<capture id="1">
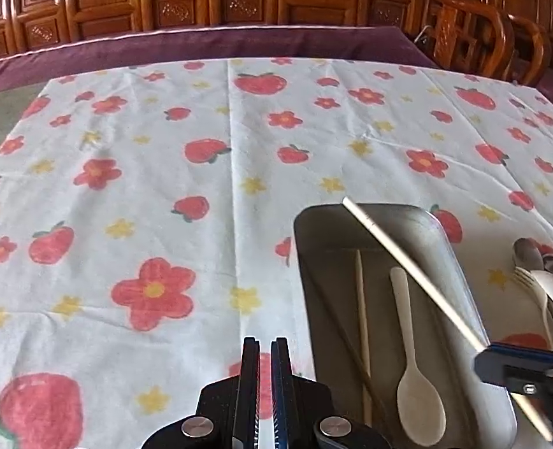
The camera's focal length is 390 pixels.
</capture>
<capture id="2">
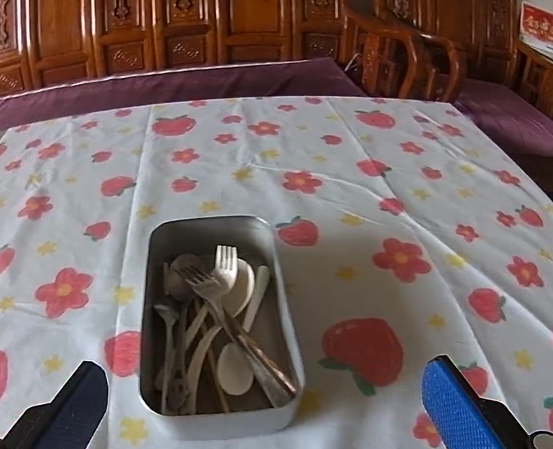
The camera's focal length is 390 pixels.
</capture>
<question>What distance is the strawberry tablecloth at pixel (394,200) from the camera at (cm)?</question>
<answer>The strawberry tablecloth at pixel (394,200) has a depth from the camera of 52.4 centimeters.</answer>
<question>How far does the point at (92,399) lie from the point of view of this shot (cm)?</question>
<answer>The point at (92,399) has a depth from the camera of 9.5 centimeters.</answer>
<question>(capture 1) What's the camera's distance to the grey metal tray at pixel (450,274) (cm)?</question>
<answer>The scene depth at the grey metal tray at pixel (450,274) is 27.1 centimeters.</answer>
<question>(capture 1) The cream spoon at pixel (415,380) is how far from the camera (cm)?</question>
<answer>The camera is separated from the cream spoon at pixel (415,380) by 25.0 centimeters.</answer>
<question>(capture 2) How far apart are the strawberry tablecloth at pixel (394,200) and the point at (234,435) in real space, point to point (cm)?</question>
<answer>The distance from the strawberry tablecloth at pixel (394,200) to the point at (234,435) is 37.6 centimeters.</answer>
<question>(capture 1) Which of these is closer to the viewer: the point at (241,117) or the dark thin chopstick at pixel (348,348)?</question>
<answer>Looking at the point at (241,117) and the dark thin chopstick at pixel (348,348), the camera sits closer to the dark thin chopstick at pixel (348,348).</answer>
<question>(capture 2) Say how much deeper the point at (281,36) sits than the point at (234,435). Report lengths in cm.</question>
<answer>With the point at (234,435) set to zero depth, the point at (281,36) sits at 101.8 centimeters.</answer>
